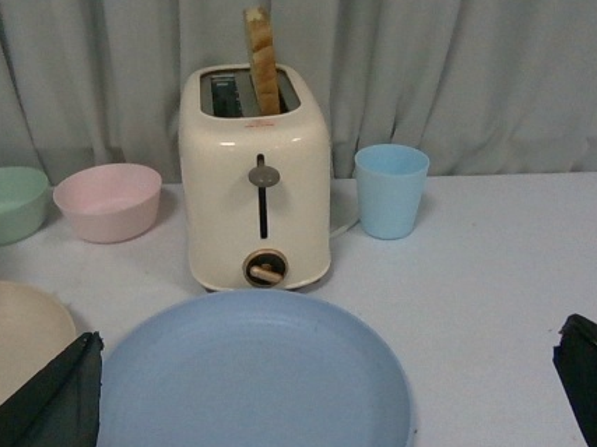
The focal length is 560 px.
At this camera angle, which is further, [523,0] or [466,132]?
[466,132]

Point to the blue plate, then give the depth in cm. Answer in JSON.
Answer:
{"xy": [249, 415], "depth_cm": 40.2}

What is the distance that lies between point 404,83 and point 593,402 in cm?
57.4

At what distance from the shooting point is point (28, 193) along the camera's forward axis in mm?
643

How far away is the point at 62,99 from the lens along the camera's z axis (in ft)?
2.02

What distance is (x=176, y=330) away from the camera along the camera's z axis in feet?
1.51

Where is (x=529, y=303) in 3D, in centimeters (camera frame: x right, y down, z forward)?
(20.9, 7.3, 52.2)

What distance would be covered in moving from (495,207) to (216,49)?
36.8cm

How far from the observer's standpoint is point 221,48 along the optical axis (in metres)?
0.59

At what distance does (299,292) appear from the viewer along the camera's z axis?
527 millimetres

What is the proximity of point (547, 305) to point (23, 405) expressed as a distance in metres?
0.52

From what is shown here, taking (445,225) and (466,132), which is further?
(466,132)

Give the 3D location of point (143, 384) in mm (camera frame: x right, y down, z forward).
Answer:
(-118, 123, 418)

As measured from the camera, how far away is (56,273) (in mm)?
550

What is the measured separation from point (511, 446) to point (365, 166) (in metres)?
0.31

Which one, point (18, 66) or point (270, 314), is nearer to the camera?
point (270, 314)

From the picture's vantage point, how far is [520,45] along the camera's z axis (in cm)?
62.0

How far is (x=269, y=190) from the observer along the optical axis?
452 millimetres
